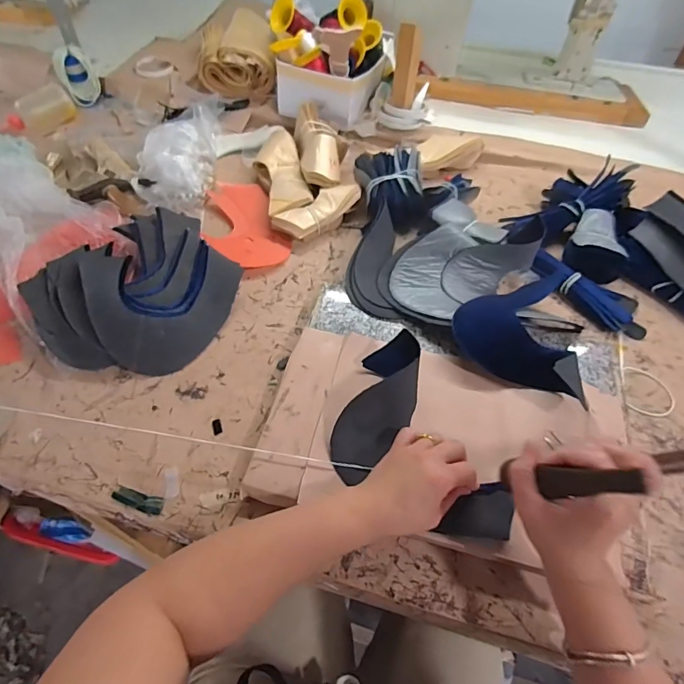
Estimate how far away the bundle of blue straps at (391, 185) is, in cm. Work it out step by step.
Opposite edges: (384, 151), (398, 234)
Physical size ≈ 13.7 cm
Apparent size = √((398 − 384)² + (234 − 151)²) = 84 px
Focal length ≈ 430 px
Depth = focal length × physical size / apparent size = 430 × 13.7 / 84 = 70.1 cm
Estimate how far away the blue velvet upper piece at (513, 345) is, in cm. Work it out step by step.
Opposite edges: (558, 273), (586, 408)
Physical size ≈ 17.2 cm
Apparent size = √((586 − 558)² + (408 − 273)²) = 138 px
Depth = focal length × physical size / apparent size = 430 × 17.2 / 138 = 53.6 cm
